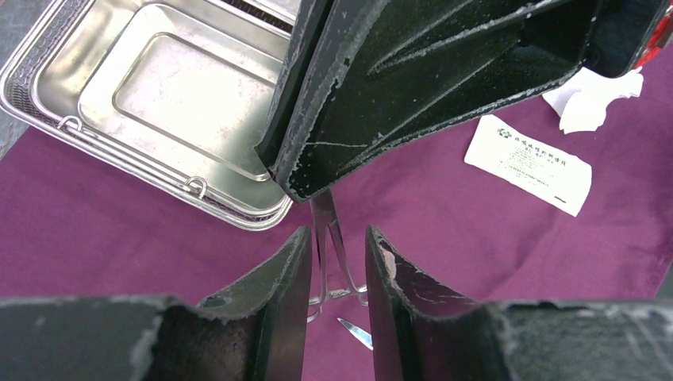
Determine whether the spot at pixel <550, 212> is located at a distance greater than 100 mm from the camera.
yes
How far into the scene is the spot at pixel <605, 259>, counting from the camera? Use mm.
337 mm
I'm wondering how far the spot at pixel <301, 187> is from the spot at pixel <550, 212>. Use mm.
336 mm
